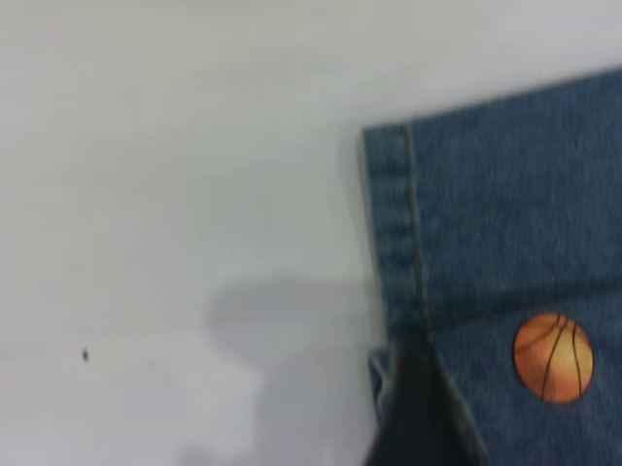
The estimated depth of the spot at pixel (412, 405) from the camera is 97 mm.
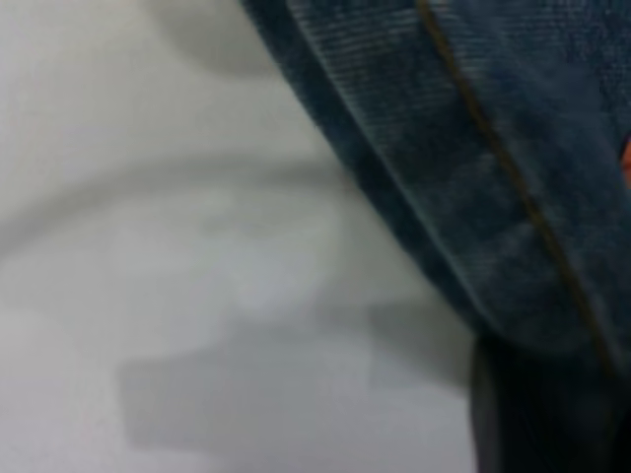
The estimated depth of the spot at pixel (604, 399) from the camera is 105 mm.
